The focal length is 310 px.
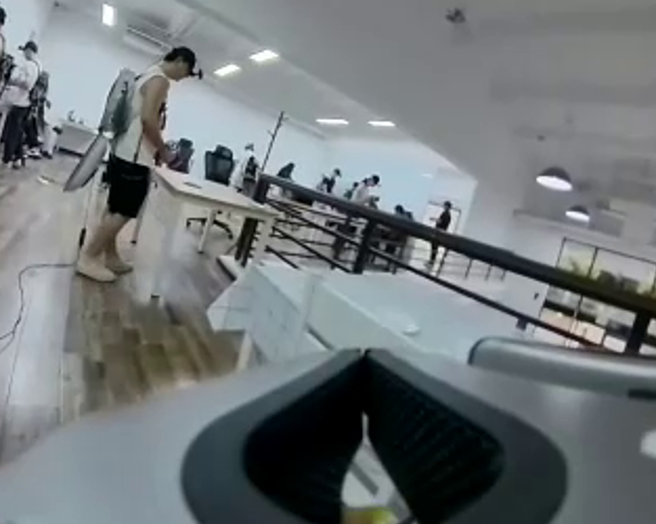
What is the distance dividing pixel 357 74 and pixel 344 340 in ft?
10.046

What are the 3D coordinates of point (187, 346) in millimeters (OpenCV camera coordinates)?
(-739, 466, 1648)

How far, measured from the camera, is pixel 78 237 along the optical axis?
227.8 centimetres

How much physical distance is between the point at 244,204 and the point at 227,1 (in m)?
1.676

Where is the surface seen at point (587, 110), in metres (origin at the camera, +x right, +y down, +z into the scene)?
(3.539, -1.909, 3.120)

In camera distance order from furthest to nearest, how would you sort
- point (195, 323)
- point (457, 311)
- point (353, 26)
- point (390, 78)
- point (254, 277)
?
point (390, 78)
point (353, 26)
point (195, 323)
point (457, 311)
point (254, 277)

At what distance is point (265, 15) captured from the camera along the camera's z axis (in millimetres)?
2142

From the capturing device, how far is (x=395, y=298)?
1058 mm

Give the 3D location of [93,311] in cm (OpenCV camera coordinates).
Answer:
(-127.1, 31.6, 156.6)

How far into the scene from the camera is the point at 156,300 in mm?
1978

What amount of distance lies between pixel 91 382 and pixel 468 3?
415.2 centimetres

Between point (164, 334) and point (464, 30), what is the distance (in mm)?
4070

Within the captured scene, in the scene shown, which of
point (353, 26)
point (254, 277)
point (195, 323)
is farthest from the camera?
point (353, 26)

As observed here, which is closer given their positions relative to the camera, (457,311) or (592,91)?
(457,311)

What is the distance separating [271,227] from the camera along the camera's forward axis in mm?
2361

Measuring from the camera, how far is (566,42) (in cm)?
228.0

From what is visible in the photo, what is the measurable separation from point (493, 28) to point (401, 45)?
1.086 m

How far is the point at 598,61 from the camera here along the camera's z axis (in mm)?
2293

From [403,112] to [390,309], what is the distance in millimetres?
3175

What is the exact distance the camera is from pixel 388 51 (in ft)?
9.459

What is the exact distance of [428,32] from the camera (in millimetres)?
2966

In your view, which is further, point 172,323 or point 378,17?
point 378,17

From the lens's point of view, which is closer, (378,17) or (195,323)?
(195,323)
